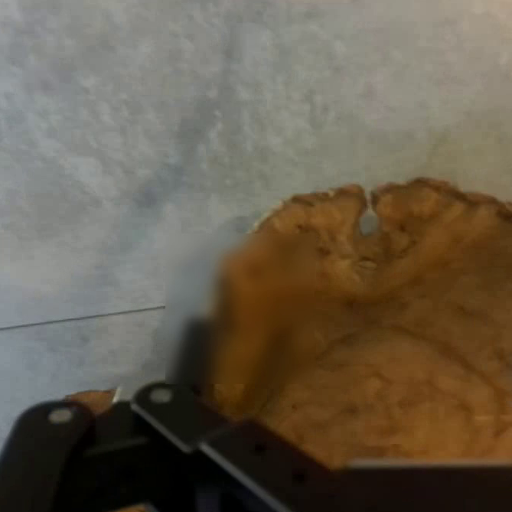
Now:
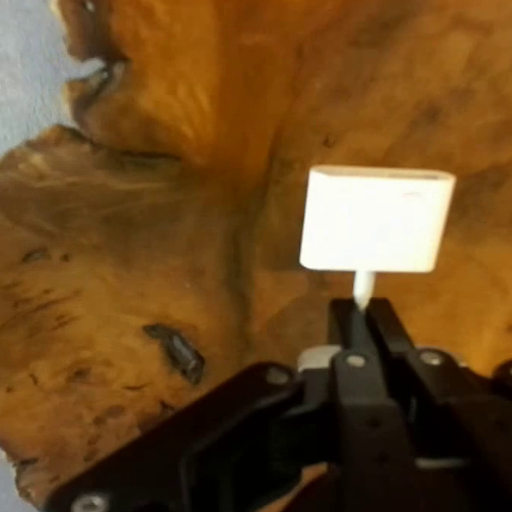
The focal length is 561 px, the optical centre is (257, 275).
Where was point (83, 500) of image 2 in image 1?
on the gripper
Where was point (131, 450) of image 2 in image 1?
on the gripper
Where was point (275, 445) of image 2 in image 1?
on the gripper
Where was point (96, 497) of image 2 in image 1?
on the gripper
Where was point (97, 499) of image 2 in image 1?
on the gripper
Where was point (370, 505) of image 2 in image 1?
on the gripper
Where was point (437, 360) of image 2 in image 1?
on the gripper
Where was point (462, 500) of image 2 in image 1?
on the gripper
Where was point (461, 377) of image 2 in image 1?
on the gripper
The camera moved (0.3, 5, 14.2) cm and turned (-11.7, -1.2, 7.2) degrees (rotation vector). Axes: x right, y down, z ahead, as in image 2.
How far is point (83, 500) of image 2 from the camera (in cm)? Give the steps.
Match in image 1: it moves with the camera, so can't triangulate
Estimated depth ≈ 8.6 cm
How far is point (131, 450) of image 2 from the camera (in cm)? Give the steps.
Match in image 1: it moves with the camera, so can't triangulate
Estimated depth ≈ 9.8 cm
